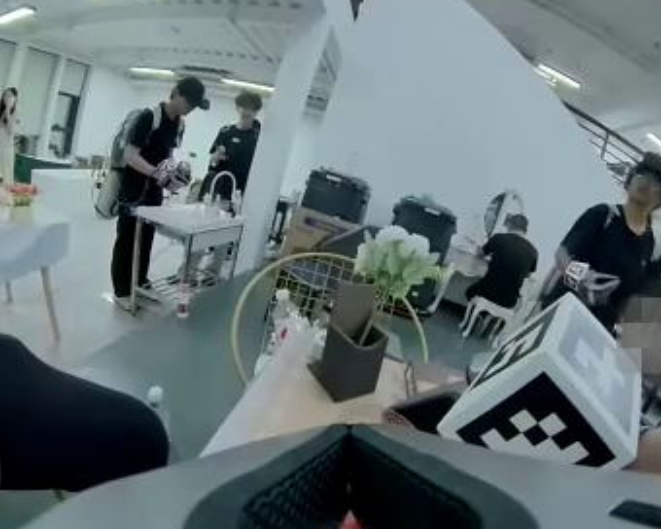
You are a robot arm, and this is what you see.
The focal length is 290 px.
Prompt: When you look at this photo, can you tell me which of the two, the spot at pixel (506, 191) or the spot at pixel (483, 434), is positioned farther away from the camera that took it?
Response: the spot at pixel (506, 191)

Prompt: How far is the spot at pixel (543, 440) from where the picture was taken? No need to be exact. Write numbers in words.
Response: four inches

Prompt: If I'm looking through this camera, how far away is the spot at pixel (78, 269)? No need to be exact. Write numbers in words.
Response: eighty-three inches

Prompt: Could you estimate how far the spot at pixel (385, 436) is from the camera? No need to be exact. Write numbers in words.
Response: three inches

